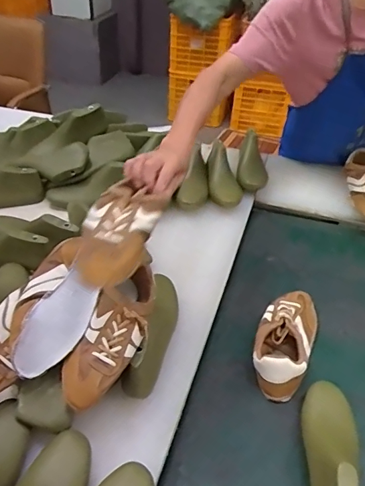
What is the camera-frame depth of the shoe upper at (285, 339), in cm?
82.2
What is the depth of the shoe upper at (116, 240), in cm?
62.8
